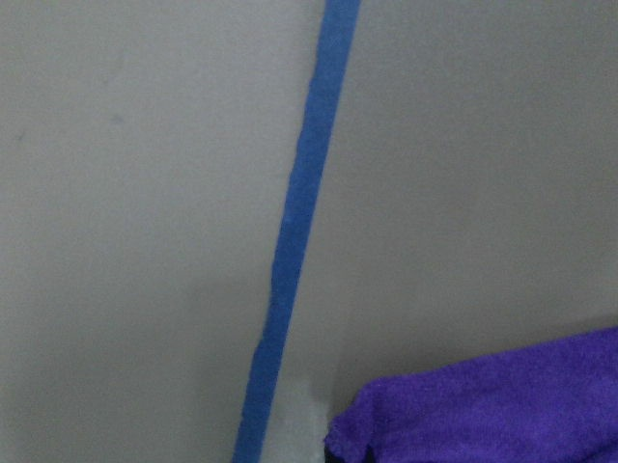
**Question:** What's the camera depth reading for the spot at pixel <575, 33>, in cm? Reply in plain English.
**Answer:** It's 13.2 centimeters away.

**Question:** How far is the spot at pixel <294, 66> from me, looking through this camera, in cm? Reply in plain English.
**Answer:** 13.7 centimeters.

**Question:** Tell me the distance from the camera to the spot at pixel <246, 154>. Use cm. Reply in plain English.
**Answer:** Roughly 14.3 centimeters from the viewpoint.

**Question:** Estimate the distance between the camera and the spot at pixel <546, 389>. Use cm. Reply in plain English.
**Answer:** Its depth is about 14.6 centimeters.

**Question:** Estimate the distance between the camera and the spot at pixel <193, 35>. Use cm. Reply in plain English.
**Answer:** It's roughly 13.6 centimeters from the lens.

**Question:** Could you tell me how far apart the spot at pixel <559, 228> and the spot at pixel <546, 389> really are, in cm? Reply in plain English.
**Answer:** Around 5.3 centimeters.

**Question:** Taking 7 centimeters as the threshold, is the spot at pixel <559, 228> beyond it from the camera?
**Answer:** Yes.

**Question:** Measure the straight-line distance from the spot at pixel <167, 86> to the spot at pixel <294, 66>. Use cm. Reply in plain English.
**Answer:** About 4.0 centimeters, straight-line.

